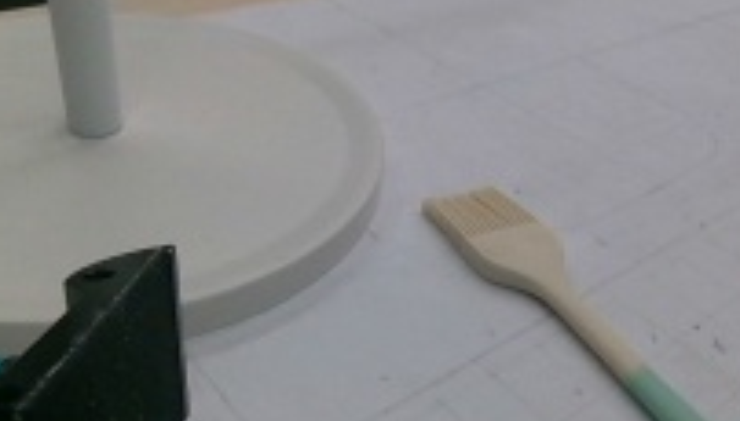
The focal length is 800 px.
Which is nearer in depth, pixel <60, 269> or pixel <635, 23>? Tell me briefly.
Pixel <60, 269>.
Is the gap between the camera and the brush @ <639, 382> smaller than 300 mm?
Yes.
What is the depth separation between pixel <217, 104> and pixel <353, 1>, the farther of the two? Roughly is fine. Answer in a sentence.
The gap is 143 mm.
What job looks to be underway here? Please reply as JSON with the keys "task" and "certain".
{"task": "possibly moving in to pick up the brush-shaped wooden tool, though nothing is being held in view", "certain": false}
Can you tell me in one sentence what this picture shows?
A wooden brush-shaped tool with a mint-green handle end lies on a pale, marked surface beside a round white base with an upright post, with a black gripper part in the lower left corner.
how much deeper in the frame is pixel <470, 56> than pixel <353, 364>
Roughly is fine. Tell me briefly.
Approximately 190 mm.
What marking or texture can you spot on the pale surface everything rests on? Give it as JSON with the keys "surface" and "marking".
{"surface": "whitish tabletop or sheet", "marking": "faint thin lines with scattered small dark specks"}
